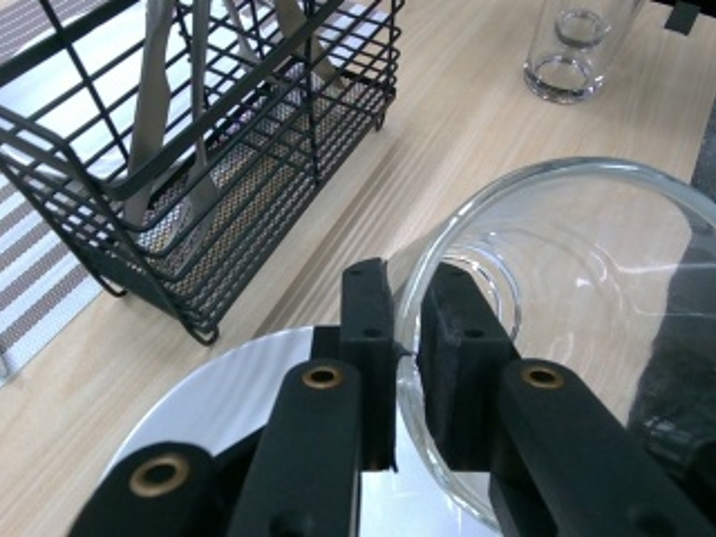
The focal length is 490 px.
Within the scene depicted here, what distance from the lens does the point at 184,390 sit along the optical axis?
22.2cm

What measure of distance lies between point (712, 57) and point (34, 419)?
530 millimetres

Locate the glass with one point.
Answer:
(607,336)

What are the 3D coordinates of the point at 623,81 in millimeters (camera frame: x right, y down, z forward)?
(205, -145, 371)

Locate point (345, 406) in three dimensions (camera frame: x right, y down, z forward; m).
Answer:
(-0.002, 0.019, 0.067)

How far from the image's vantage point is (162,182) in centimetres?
31.2

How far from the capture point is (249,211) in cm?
29.7

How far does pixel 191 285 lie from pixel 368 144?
0.15 metres

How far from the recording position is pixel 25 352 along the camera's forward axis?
0.841 ft

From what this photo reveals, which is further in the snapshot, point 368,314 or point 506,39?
point 506,39

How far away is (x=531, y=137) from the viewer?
1.114ft

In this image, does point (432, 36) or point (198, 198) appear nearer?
point (198, 198)

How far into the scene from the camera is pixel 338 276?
0.920 ft

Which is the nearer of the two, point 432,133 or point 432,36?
point 432,133

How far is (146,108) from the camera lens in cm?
21.7

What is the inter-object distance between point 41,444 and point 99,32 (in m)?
0.33

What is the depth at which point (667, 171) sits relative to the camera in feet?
1.05

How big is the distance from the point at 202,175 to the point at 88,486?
15.2 cm
